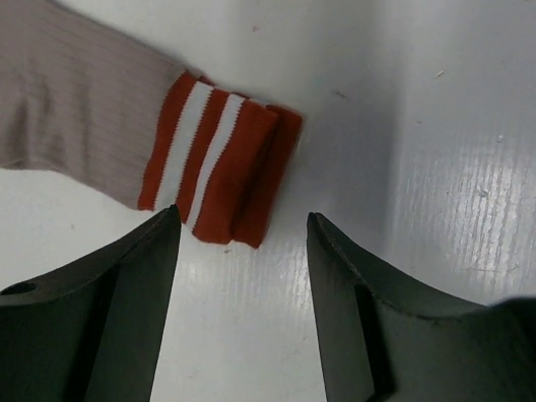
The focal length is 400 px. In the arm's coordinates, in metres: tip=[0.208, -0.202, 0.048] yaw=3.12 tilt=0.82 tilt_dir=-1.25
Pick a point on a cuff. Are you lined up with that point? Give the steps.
Cuff: at (228, 171)
Going straight down, the gripper lands at: (272, 203)
Error right in the picture ≈ -0.018 m
Error up in the picture ≈ 0.015 m
Picture right, in the arm's axes = (cos(yaw), sin(yaw)) = (cos(3.12), sin(3.12)) = (-1.000, 0.022)
Picture up, in the arm's axes = (-sin(yaw), cos(yaw)) = (-0.022, -1.000)
Move = error right * picture right + error up * picture up = -0.018 * (-1.000, 0.022) + 0.015 * (-0.022, -1.000) = (0.018, -0.015) m
Goal = tip + move = (0.208, -0.202) + (0.018, -0.015) = (0.226, -0.217) m
Length of the move = sqrt(0.018^2 + (-0.015)^2) = 0.023 m
Lined up (within 0.02 m)? 0.023 >= 0.02, so no
